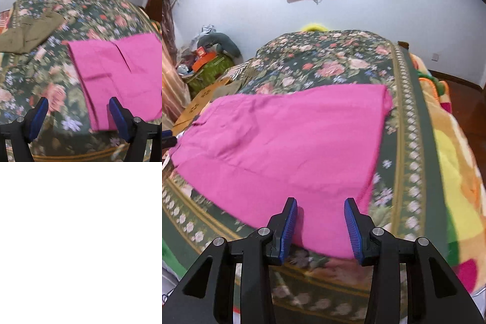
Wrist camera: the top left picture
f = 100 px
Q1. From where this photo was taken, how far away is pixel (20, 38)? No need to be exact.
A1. About 35cm

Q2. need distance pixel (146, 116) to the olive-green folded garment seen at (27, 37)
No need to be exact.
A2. About 47cm

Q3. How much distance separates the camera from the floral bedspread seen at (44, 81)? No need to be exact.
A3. About 21cm

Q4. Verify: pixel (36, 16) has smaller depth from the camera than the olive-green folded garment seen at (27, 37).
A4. No

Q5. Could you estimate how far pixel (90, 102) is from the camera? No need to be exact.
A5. About 16cm

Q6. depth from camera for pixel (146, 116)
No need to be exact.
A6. About 13cm

